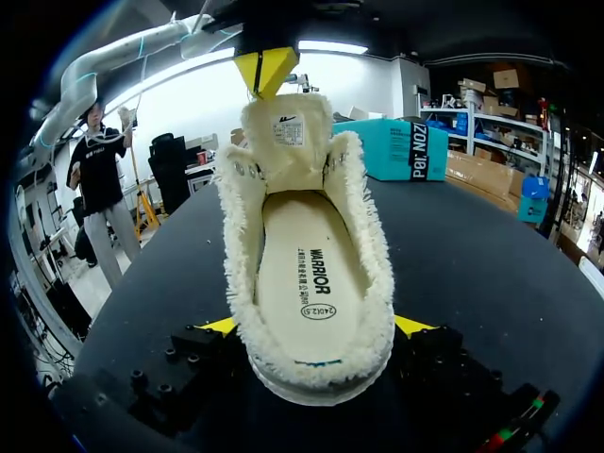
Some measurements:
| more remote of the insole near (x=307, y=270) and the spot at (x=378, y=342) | The insole near (x=307, y=270). |
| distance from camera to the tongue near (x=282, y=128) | 12.2 cm. |
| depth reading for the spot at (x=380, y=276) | 7.8 cm. |
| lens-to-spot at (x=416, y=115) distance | 282.3 cm. |
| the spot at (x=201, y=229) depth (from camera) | 25.1 cm. |
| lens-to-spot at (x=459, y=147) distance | 206.5 cm. |
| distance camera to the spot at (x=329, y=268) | 10.6 cm. |
